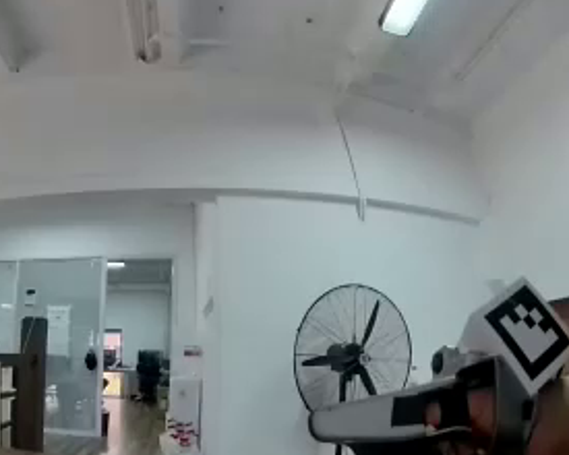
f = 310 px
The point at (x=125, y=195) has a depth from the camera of 2.06m.
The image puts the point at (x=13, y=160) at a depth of 1.84m.
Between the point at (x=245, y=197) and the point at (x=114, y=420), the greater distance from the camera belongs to the point at (x=114, y=420).
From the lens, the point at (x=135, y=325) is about 4.27m away.
